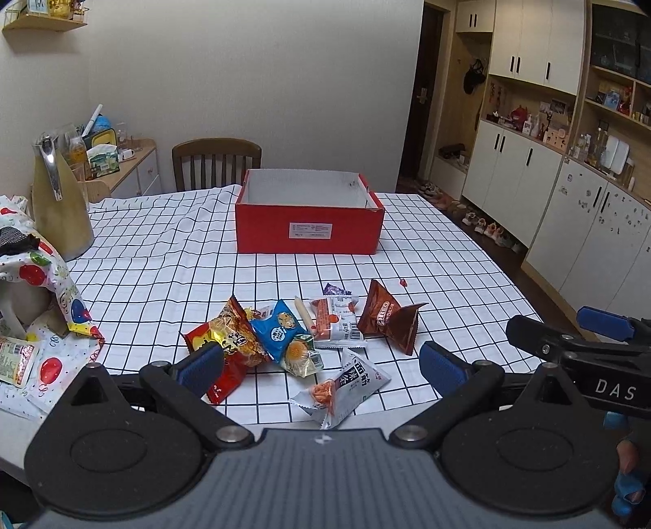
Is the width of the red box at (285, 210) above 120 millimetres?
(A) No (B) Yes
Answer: B
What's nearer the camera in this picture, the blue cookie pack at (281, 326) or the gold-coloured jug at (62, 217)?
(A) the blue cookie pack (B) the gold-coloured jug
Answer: A
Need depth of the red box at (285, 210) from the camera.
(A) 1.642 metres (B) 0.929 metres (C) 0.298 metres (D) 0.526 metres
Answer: D
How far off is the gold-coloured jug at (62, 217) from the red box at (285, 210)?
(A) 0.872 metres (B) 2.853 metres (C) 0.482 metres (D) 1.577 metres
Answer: C
